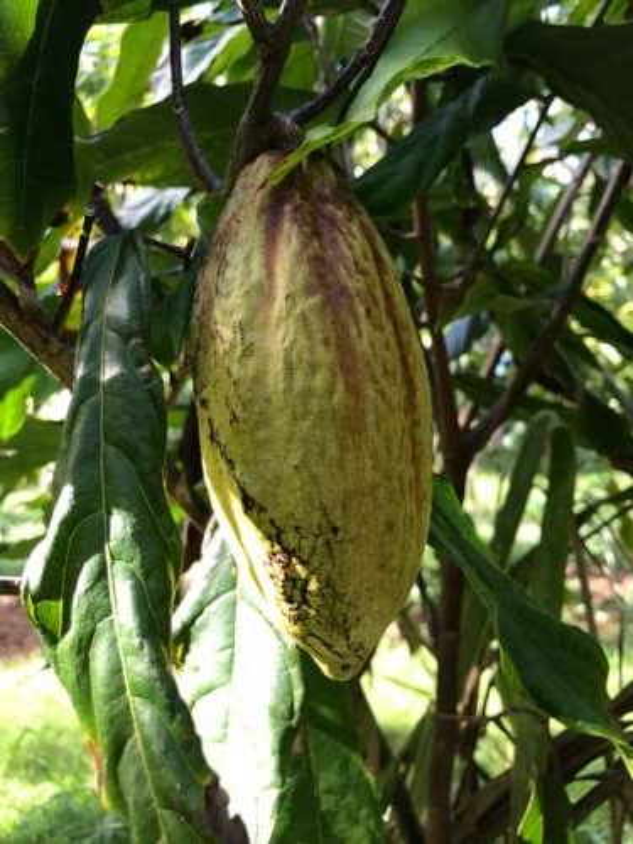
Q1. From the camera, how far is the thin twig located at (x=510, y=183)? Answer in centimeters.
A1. 94.1 cm

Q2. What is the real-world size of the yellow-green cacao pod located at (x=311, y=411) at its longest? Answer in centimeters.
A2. 17.6 cm

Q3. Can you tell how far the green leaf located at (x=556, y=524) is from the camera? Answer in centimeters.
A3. 101.6 cm

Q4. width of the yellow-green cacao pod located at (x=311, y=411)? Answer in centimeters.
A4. 7.8 cm

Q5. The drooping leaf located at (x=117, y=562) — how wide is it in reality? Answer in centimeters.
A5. 5.2 cm

